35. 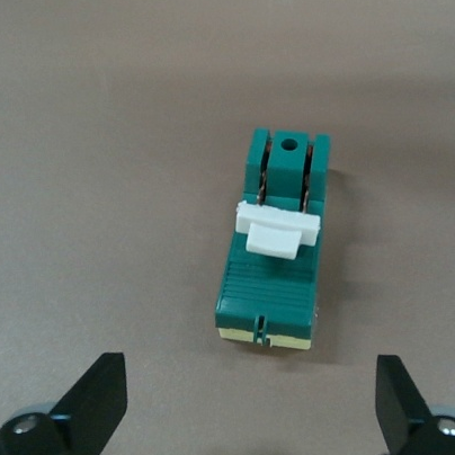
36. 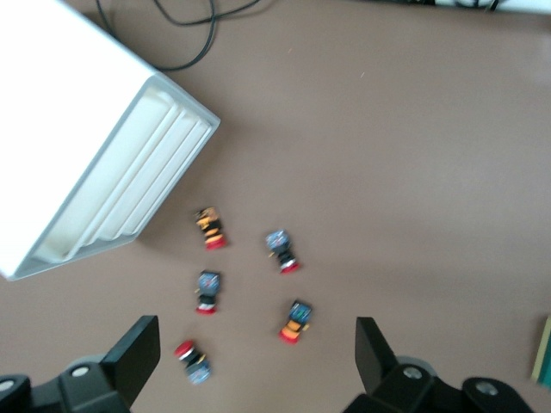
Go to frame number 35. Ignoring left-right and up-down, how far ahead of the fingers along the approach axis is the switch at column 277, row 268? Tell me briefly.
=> Around 3.9 cm to go.
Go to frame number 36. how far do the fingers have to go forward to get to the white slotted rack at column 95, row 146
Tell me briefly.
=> The white slotted rack at column 95, row 146: 20.0 cm.
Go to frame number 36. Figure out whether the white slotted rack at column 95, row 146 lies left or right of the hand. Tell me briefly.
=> left
